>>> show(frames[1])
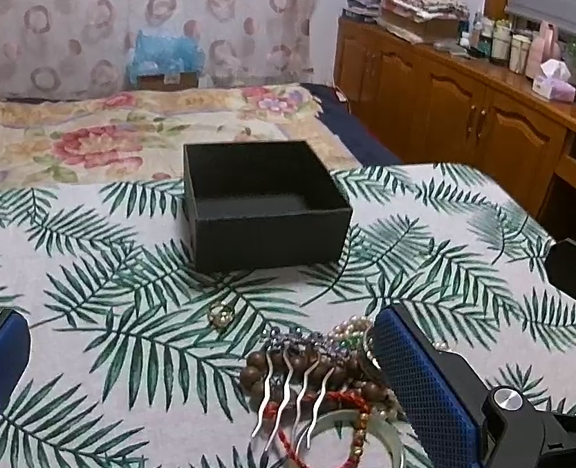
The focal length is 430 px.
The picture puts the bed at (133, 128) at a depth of 1.22 m.
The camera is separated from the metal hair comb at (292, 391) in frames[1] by 0.26 m.
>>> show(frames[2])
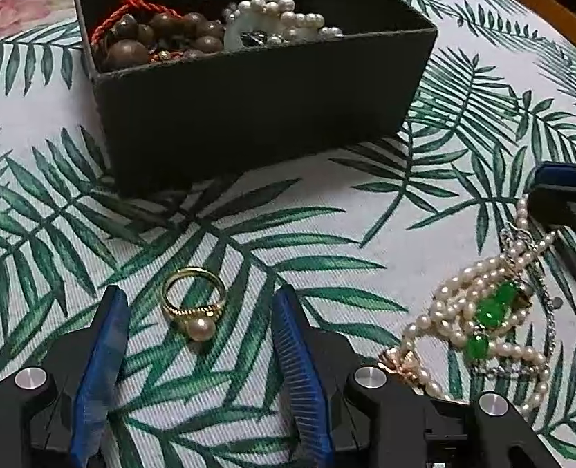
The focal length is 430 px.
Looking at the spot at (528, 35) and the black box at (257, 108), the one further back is the spot at (528, 35).
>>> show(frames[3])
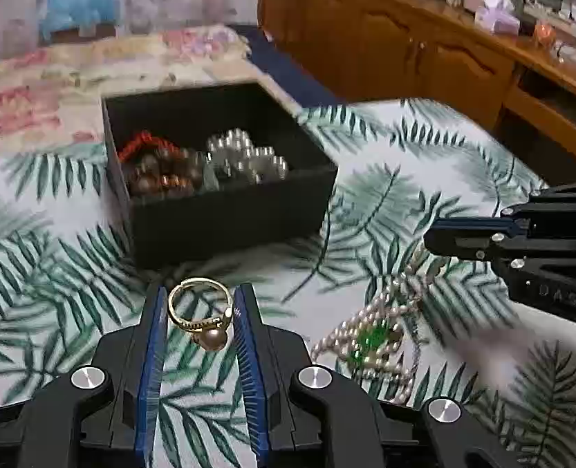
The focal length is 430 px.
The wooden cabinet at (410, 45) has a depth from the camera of 1.40 m.
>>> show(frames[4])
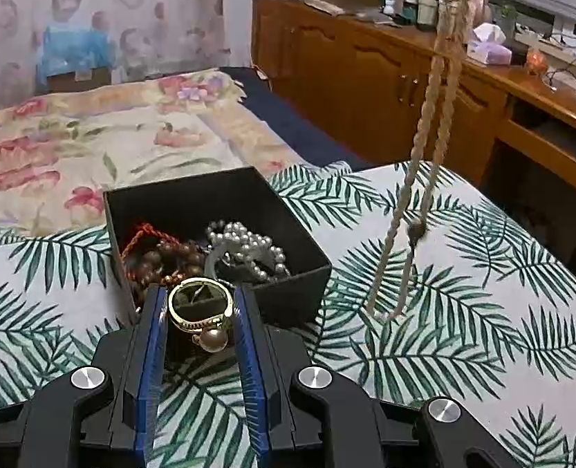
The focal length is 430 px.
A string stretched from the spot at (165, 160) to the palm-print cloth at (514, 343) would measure 0.89 m.
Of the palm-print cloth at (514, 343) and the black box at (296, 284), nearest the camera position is the black box.
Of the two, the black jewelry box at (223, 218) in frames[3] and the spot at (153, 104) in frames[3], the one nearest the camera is the black jewelry box at (223, 218) in frames[3].
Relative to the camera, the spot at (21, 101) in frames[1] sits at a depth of 1.25 m.
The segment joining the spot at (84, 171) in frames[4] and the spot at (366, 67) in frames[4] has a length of 1.17 m.
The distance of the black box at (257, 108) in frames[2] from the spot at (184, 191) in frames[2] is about 0.04 m.
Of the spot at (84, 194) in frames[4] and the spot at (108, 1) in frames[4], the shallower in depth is the spot at (84, 194) in frames[4].
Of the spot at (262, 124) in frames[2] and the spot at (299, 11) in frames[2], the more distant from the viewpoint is the spot at (299, 11) in frames[2].
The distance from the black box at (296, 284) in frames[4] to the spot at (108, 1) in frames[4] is 1.99 m.
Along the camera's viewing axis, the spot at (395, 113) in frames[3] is 0.45 m out.
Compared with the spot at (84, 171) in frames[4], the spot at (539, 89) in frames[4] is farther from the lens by 0.20 m.
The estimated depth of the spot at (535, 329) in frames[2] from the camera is 0.14 m.
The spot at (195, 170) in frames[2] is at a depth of 0.15 m.
